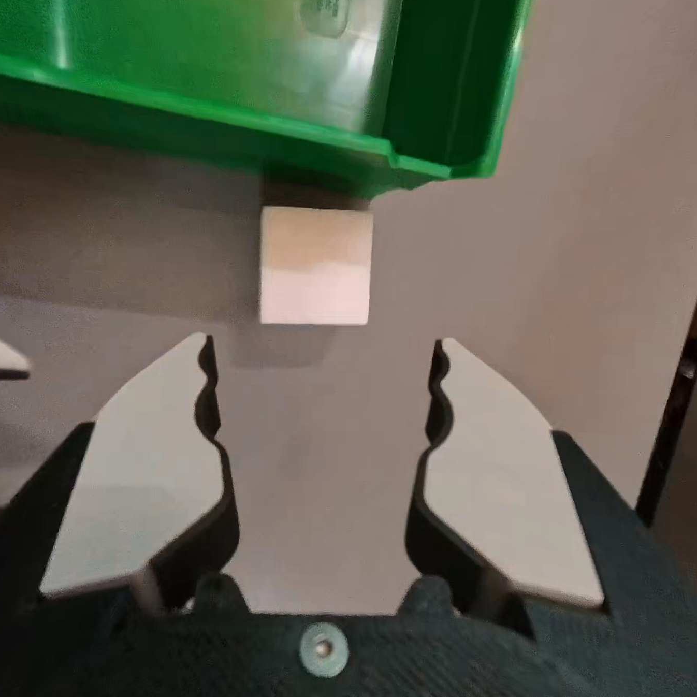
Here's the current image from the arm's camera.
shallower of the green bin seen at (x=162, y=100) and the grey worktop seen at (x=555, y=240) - the green bin
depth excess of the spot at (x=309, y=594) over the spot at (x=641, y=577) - 19.1 cm
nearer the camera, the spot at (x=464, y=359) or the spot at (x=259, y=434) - the spot at (x=464, y=359)
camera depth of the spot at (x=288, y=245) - 17.9 cm
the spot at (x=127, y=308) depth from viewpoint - 20.9 cm
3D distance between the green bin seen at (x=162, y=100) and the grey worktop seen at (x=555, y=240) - 23.1 cm
